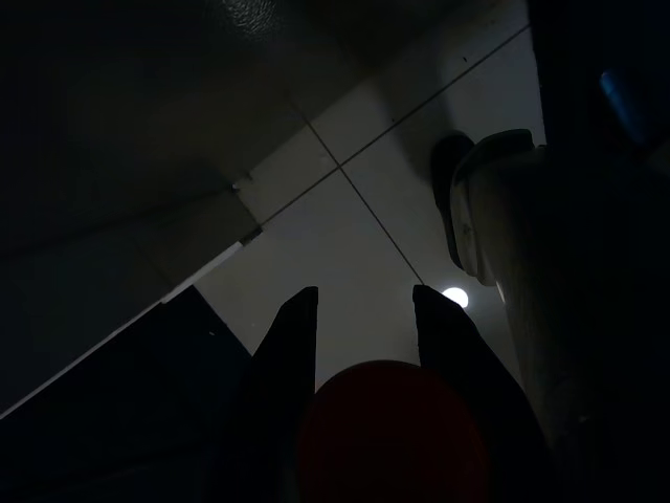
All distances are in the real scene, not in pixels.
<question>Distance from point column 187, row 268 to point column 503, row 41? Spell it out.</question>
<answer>forty-nine centimetres</answer>
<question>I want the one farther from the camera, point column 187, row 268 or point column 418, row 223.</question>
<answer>point column 418, row 223</answer>
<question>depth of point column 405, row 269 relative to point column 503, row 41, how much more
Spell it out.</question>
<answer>ten centimetres</answer>
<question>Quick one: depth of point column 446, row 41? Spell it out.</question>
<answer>fifty-five centimetres</answer>
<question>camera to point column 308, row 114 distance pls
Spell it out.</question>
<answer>fifty-four centimetres</answer>
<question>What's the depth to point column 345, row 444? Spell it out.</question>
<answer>six centimetres</answer>
